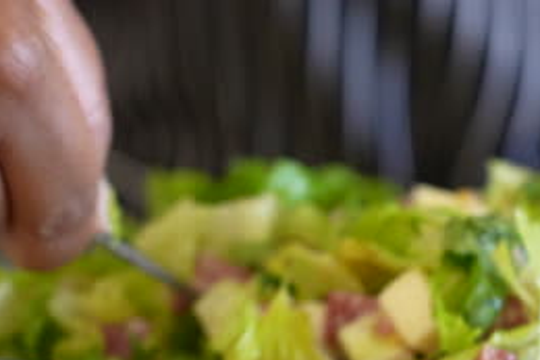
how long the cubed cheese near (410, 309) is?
2.4 cm

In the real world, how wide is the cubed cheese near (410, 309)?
1.3 cm

